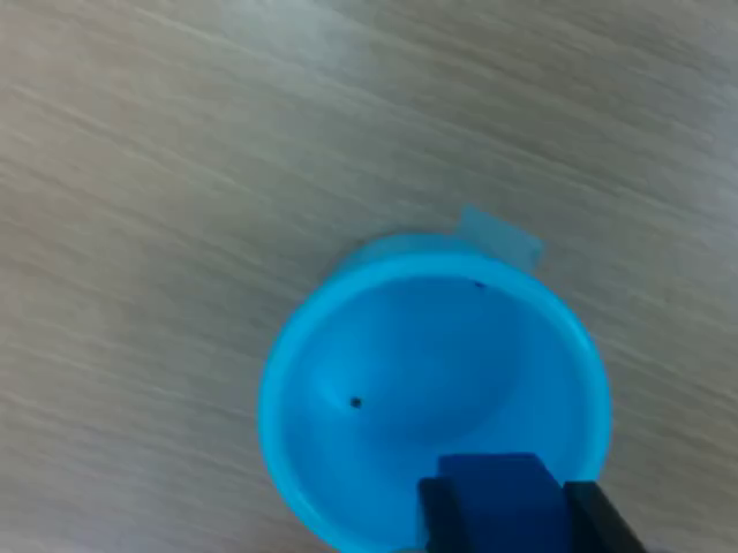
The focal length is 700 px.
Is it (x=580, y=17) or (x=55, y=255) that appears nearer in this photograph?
(x=580, y=17)

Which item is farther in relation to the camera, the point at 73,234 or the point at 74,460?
the point at 74,460

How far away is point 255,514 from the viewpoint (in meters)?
0.293

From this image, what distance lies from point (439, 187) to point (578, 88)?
5.9 cm

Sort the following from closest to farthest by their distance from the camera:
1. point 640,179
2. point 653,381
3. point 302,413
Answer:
point 302,413 → point 640,179 → point 653,381

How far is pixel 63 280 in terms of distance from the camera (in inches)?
10.51

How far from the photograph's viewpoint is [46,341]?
0.273 meters

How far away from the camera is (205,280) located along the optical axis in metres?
0.267

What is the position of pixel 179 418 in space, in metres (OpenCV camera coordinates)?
(-0.075, 0.056, 0.282)

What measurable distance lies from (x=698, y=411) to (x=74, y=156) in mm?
256

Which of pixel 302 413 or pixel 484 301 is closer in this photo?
pixel 302 413

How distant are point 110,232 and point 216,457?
9.9 cm

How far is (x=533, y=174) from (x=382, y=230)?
0.059 metres

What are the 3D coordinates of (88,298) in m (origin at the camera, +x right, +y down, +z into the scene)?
(-0.106, 0.008, 0.269)

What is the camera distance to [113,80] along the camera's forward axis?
0.248 meters

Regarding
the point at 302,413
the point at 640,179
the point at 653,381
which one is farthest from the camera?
the point at 653,381

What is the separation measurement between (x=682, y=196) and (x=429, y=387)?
0.116 meters

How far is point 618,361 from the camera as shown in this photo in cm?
27.5

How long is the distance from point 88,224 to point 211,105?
64 millimetres

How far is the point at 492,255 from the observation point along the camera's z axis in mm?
264

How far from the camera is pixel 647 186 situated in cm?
25.8

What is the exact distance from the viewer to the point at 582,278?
0.875 feet

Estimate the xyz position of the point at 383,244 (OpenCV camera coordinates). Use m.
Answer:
(0.005, -0.012, 0.239)
